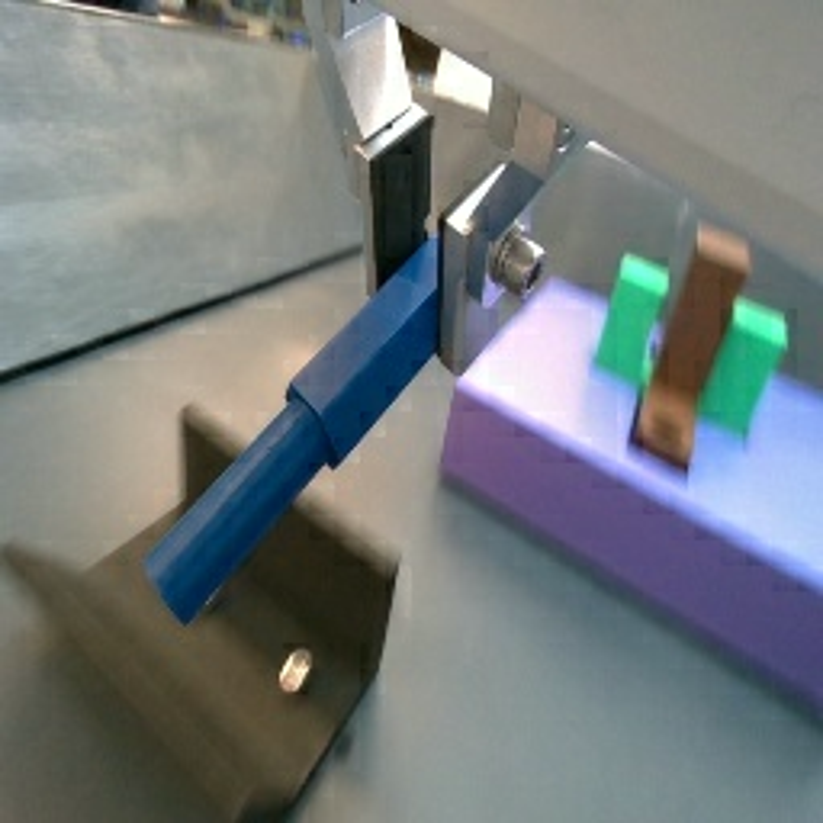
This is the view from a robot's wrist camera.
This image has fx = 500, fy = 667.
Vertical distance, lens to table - 182 mm
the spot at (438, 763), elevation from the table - 0 mm
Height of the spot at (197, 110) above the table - 99 mm
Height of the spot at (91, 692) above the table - 0 mm
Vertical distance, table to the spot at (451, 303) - 137 mm
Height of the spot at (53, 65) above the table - 118 mm
